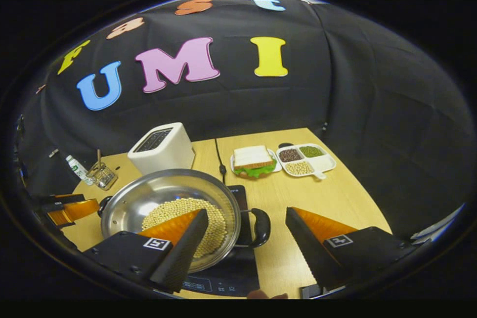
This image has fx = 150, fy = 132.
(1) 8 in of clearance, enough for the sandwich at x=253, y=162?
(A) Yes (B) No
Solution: (A) Yes
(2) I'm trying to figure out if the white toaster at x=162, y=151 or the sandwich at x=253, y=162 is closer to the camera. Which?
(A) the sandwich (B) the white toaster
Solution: (B) the white toaster
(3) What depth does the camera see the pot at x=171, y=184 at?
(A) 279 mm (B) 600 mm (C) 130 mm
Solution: (A) 279 mm
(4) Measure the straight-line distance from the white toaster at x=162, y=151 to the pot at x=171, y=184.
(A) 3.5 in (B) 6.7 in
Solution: (A) 3.5 in
